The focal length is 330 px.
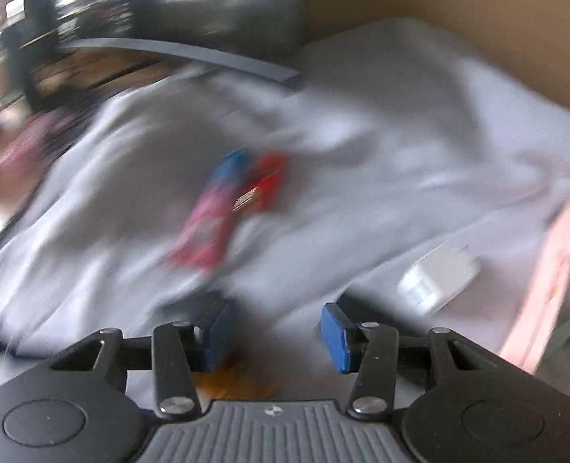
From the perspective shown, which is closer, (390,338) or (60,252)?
(390,338)

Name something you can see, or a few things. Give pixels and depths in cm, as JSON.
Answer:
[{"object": "monitor", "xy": [182, 51], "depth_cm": 31.8}, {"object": "white charger", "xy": [440, 279], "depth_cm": 20.3}, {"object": "pink tube", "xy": [212, 222], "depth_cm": 26.0}]

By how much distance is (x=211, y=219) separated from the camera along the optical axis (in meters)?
0.262

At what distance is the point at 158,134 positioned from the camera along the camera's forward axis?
0.966ft

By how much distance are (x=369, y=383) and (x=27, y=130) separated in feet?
1.889

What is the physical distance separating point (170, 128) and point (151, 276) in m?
0.150

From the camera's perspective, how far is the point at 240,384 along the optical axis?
0.623 ft

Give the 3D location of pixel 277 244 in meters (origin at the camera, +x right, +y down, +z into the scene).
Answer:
(-0.006, 0.010, 0.252)

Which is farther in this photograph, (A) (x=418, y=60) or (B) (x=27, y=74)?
(B) (x=27, y=74)

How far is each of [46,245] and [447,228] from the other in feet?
1.233

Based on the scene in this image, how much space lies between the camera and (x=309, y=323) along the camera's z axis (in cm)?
21.4

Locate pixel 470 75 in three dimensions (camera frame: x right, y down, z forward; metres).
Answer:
(0.145, -0.121, 0.203)

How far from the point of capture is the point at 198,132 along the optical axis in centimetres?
30.6

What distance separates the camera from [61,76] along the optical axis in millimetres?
600

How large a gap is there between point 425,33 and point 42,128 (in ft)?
1.685

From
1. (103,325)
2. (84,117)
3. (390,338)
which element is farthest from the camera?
(84,117)

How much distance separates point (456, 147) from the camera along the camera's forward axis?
0.239m

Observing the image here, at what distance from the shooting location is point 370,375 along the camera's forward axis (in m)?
0.067
